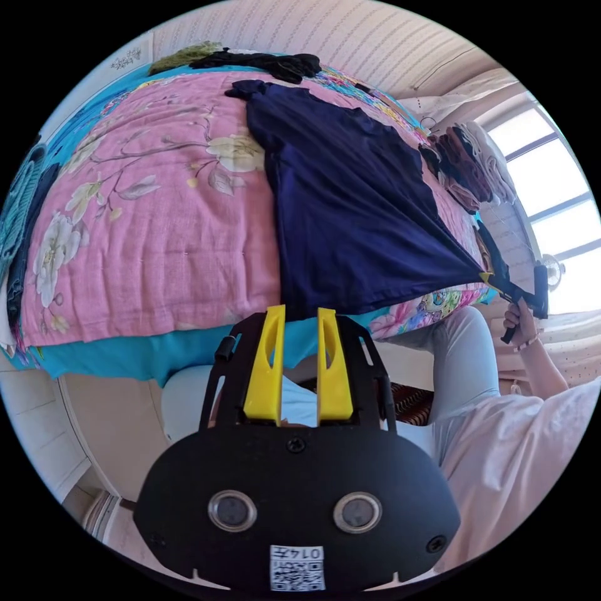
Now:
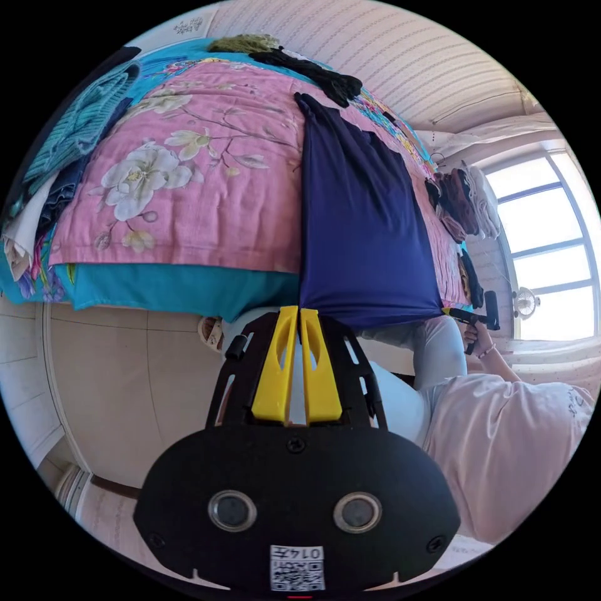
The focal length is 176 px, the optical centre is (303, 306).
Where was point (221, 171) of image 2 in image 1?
[105, 220]
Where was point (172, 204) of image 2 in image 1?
[70, 280]
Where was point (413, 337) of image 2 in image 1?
[432, 340]
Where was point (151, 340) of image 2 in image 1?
hidden
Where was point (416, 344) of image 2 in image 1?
[436, 352]
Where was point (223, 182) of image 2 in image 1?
[106, 233]
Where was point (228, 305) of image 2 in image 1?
[151, 371]
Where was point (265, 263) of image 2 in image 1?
[161, 325]
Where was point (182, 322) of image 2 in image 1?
hidden
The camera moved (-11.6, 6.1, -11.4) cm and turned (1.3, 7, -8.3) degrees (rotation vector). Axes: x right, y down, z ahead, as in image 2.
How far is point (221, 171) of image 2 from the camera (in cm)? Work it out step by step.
In image 1: (105, 220)
Lens distortion: too large to triangulate
Depth by eye ≈ 19.8 cm
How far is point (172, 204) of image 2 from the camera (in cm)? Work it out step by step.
In image 1: (70, 280)
Lens distortion: too large to triangulate
Depth by eye ≈ 16.7 cm
